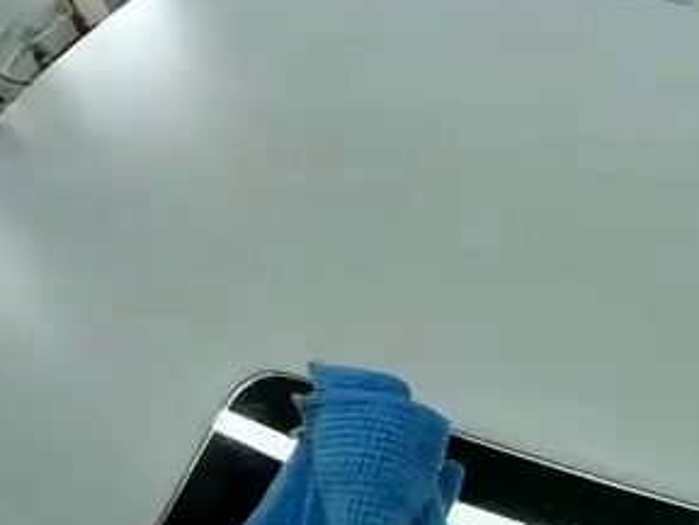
Quick check: how far is the cloth seen at <355, 482> from the spot at pixel <287, 110>, in cm? -> 23.2
The spot at pixel <370, 224> is how far from the camera, in cm? -> 20.6
How far does the camera sit from the cloth seen at <355, 482>, in cm? -> 9.7
Where along the depth axis is the spot at pixel <542, 407>, counting from the camera, in cm? -> 13.9
Work out how far the spot at pixel <491, 25> is from the camera's viewpoint. Measure in cm. -> 29.6
